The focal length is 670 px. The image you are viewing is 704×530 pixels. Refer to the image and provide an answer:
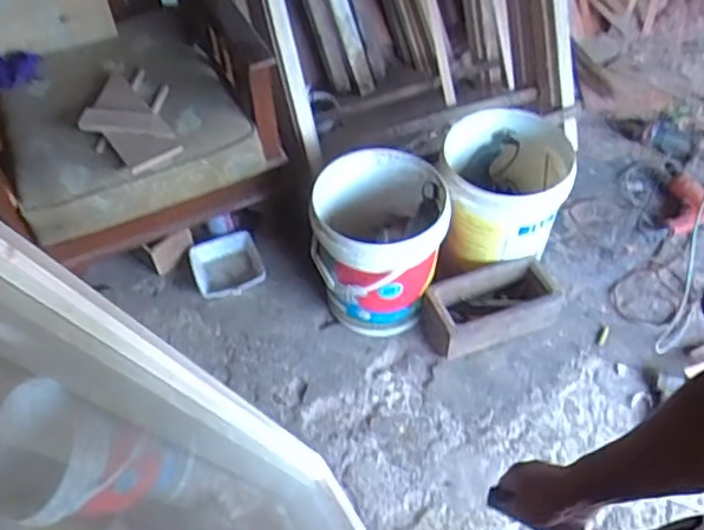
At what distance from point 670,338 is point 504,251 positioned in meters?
0.461

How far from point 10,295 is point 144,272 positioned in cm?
113.2

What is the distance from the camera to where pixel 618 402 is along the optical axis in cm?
154.2

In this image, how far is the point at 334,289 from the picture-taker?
1.564 m

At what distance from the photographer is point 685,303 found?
1.674 metres

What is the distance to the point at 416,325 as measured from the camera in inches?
66.19

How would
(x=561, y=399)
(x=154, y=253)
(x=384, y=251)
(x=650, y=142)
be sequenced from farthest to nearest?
(x=650, y=142)
(x=154, y=253)
(x=561, y=399)
(x=384, y=251)

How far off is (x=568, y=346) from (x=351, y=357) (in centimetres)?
53.7

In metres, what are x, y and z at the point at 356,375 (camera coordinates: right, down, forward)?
(0.010, 0.268, 1.616)

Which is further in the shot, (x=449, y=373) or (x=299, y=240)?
(x=299, y=240)

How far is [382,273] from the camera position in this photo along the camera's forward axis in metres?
1.442

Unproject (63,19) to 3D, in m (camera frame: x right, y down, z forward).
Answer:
(-0.717, -0.609, 1.653)

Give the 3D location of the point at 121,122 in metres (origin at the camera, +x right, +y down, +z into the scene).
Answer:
(-0.510, -0.314, 1.470)

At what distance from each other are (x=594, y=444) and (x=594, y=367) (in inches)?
7.85

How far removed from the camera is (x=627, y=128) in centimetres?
216.1

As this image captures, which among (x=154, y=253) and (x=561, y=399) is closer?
(x=561, y=399)

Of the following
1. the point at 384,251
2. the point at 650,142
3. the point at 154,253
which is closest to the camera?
the point at 384,251

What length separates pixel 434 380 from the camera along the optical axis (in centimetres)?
160.2

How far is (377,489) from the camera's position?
1443 mm

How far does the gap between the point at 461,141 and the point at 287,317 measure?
0.627m

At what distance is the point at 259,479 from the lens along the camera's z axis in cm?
123.9

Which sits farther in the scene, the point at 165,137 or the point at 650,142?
the point at 650,142

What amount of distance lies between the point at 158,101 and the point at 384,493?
1049 mm
